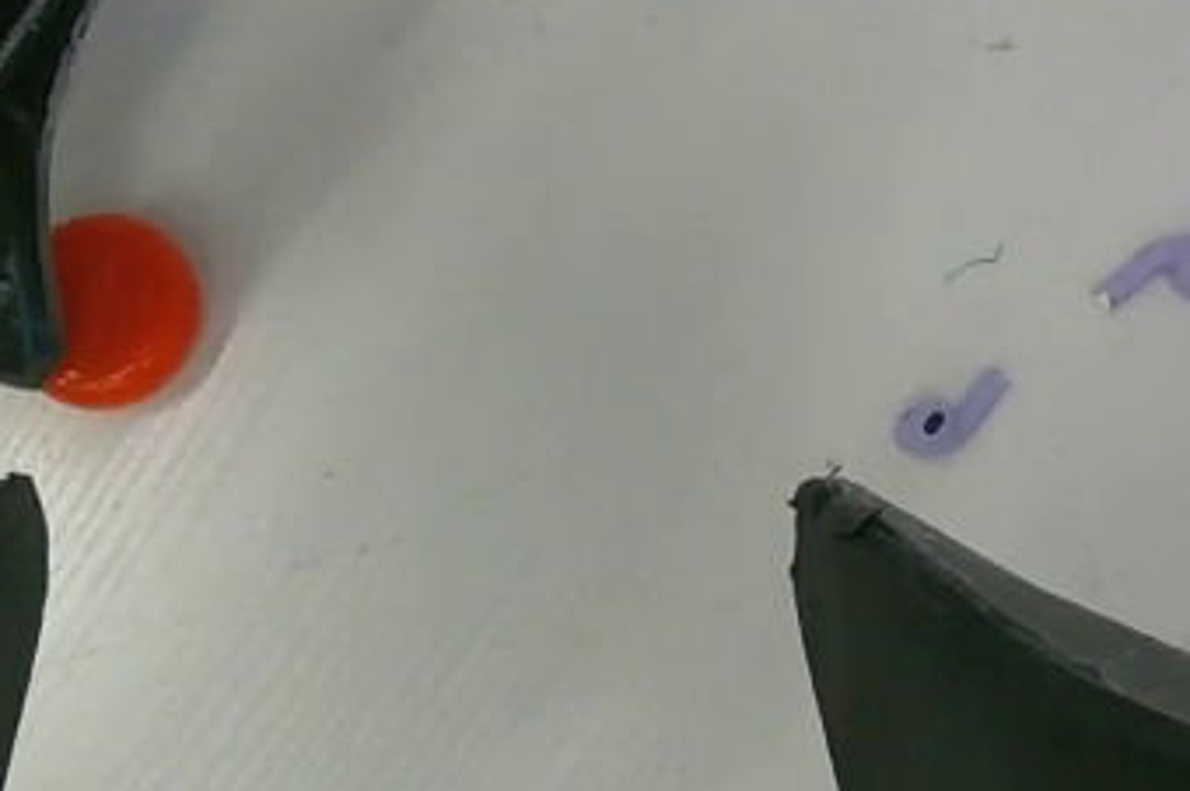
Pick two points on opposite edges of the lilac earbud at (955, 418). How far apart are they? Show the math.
Physical size ≈ 2.9 cm
Edges: (902, 444), (1006, 394)
Apparent size = √((1006 − 902)² + (444 − 394)²) = 115 px
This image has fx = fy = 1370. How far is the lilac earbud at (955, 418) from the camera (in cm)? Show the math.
Depth = focal length × physical size ÷ apparent size = 1370 × 2.9 ÷ 115 = 34.5 cm
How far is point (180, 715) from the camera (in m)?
0.336
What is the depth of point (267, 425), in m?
0.345
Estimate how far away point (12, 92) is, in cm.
25.4
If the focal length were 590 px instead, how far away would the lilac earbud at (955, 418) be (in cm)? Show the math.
Depth = focal length × physical size ÷ apparent size = 590 × 2.9 ÷ 115 = 14.9 cm
